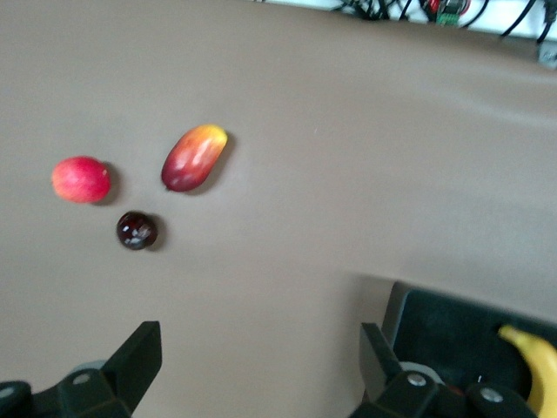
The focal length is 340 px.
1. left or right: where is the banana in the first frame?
right
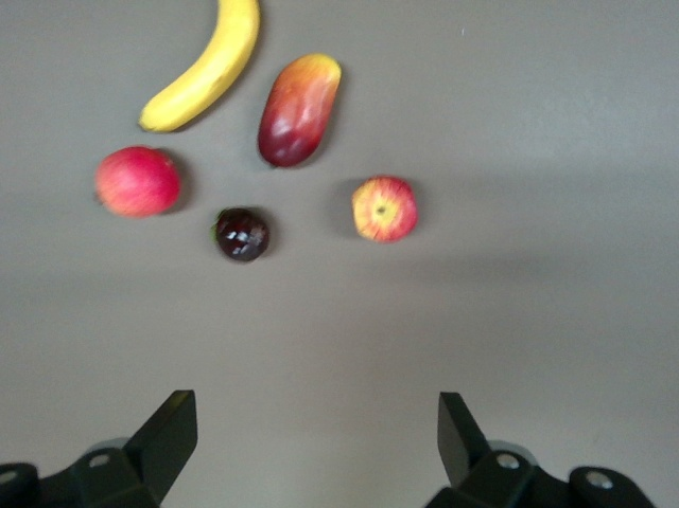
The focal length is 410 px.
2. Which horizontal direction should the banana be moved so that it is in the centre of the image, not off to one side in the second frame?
right
